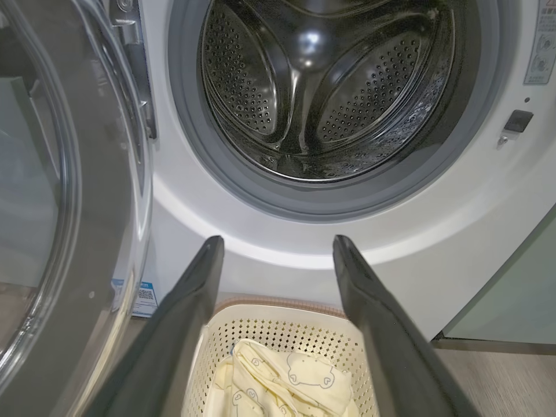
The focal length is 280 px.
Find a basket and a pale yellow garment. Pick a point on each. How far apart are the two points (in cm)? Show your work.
Basket: pixel (289, 329), depth ≈ 48.9 cm
Pale yellow garment: pixel (276, 384), depth ≈ 40.2 cm
Offset in the image plane ≈ 4.6 cm
Depth offset = 48.9 - 40.2 = 8.7 cm
Total distance = √(offset in the image plane² + depth offset²) = √(4.6² + 8.7²) = 9.8 cm
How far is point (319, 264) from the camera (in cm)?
42.5
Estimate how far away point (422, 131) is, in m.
0.349
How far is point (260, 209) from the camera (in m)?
0.385
